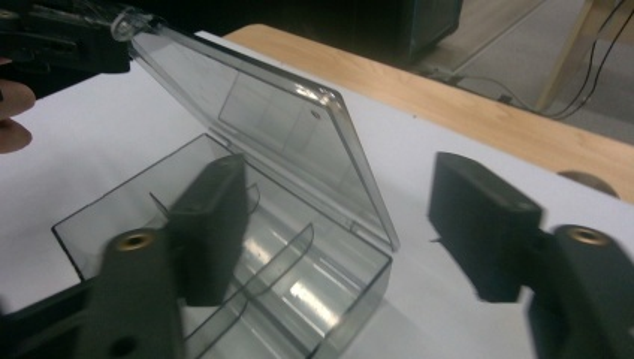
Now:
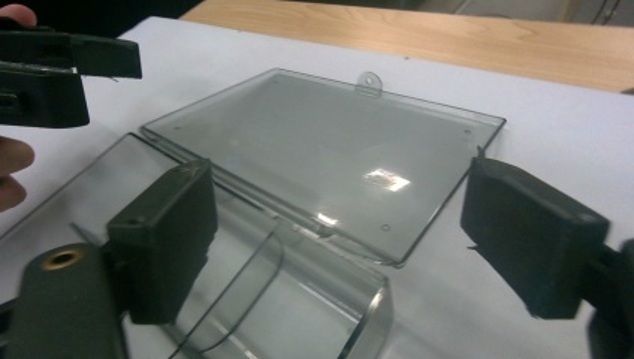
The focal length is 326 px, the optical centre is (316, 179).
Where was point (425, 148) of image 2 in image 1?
[419, 186]
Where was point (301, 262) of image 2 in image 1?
[322, 249]
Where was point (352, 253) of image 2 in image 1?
[370, 241]
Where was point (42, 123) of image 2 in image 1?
moved
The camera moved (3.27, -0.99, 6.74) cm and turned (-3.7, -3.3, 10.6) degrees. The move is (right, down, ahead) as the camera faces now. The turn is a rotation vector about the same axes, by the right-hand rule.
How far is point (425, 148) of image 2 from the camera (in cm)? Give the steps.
Same point in image 1: (419, 186)
Lens distortion: small
Without the rotation = (419, 186) rotated by (3.7, 3.3, -10.6) degrees = (438, 144)
Parallax in x = 438 - 425 = 13 px
Pixels from centre = 438 - 316 = 122 px
Depth = (focal length * move right - pixels from centre * move ahead) / parallax = (326 * 3.27 - 122 * 6.74) / 13 = (1066.02 - 822.28) / 13 = 243.74 / 13 = 18.7 cm
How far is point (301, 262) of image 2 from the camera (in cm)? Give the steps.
Same point in image 1: (322, 249)
Lens distortion: small
Without the rotation = (322, 249) rotated by (3.7, 3.3, -10.6) degrees = (351, 224)
Parallax in x = 351 - 301 = 50 px
Pixels from centre = 351 - 316 = 35 px
Depth = (focal length * move right - pixels from centre * move ahead) / parallax = (326 * 3.27 - 35 * 6.74) / 50 = (1066.02 - 235.9) / 50 = 830.12 / 50 = 16.6 cm
